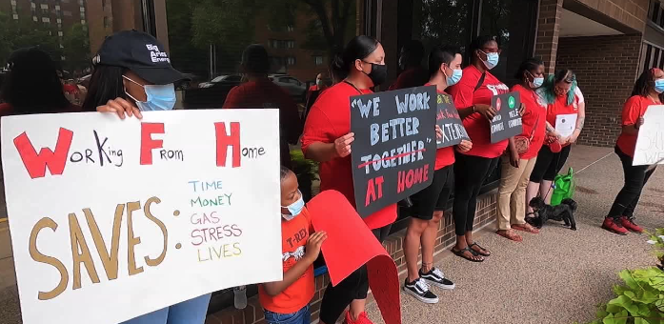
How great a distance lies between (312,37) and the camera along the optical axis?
2852mm

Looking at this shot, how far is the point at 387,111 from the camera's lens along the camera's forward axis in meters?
2.08

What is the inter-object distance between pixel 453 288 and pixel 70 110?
8.99ft

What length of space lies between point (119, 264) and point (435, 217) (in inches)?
94.4

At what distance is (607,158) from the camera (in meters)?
9.12

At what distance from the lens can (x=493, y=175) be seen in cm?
507

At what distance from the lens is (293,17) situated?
2.70m

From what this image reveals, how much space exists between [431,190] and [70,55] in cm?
215

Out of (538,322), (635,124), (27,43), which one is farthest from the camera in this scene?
(635,124)

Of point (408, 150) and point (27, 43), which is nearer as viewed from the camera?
point (27, 43)

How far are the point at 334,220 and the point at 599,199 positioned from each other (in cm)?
531

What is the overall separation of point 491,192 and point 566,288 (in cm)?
159

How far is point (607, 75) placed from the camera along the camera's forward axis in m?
10.4

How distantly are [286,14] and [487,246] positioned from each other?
9.37ft

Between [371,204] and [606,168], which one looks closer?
[371,204]

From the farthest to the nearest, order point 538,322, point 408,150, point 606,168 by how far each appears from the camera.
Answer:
point 606,168 → point 538,322 → point 408,150

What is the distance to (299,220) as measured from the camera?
1.87 meters

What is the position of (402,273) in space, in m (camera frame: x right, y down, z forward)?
(0.56, 0.90, 3.43)

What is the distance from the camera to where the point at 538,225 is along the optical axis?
459 cm

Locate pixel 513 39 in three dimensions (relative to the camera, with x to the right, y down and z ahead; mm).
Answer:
(2215, -1494, 5207)

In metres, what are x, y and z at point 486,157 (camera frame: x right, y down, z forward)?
(1.23, -0.03, 3.42)

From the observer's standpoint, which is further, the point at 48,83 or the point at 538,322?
the point at 538,322

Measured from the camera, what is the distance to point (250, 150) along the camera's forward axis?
4.94 feet
